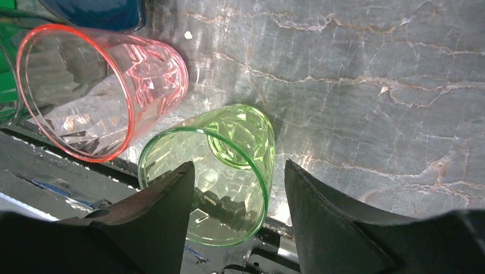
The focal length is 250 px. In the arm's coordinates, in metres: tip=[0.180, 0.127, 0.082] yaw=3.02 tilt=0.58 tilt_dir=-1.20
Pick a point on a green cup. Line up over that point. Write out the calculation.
Green cup: pixel (223, 140)
Spot straight below the gripper: (265, 126)
Gap right in the image: about -0.004 m
Gap up in the image: about 0.022 m, after correcting for the viewing angle (in raw pixels, the point is below the landing spot)
Image right, in the arm's axes = (cos(yaw), sin(yaw)) = (cos(3.02), sin(3.02)) = (-0.993, 0.121)
Image up, in the arm's axes = (-sin(yaw), cos(yaw)) = (-0.121, -0.993)
Move = gap right * image right + gap up * image up = -0.004 * (-0.993, 0.121) + 0.022 * (-0.121, -0.993) = (0.001, -0.022) m
Target = tip + move = (0.180, 0.127) + (0.001, -0.022) = (0.181, 0.105) m
Distance to move = sqrt(0.001^2 + (-0.022)^2) = 0.022 m
Lined up before the move (within 0.02 m)? 0.022 >= 0.02, so no
